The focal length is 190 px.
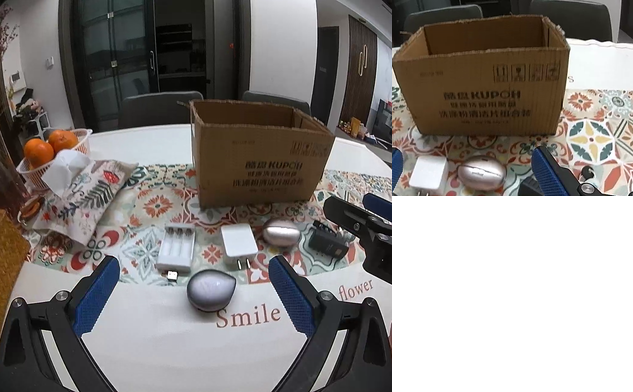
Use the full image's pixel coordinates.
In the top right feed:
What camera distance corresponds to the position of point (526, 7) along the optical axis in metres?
1.535

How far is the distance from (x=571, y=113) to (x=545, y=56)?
16.8cm

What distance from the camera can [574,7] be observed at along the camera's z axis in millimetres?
738

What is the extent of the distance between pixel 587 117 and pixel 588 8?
23.64 inches

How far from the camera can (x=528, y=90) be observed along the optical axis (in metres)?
0.246

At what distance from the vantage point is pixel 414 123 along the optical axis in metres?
0.327

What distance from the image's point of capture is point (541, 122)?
286 millimetres

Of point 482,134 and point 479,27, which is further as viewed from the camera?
point 479,27

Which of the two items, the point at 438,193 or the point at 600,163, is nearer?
the point at 438,193

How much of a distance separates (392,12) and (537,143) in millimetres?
1824

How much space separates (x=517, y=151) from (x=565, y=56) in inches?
6.01

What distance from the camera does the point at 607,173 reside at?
246mm

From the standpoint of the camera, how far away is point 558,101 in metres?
0.261

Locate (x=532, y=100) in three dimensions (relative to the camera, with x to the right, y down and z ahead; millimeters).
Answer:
(26, 3, 256)

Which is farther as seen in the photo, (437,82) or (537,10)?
(537,10)

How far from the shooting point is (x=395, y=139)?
0.958ft

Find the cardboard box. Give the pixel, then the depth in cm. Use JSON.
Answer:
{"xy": [482, 98], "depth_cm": 25.0}

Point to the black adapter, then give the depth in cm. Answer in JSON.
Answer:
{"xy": [531, 192], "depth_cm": 20.8}

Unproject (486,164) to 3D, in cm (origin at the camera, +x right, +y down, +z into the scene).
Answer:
(-3.1, 8.4, 23.4)
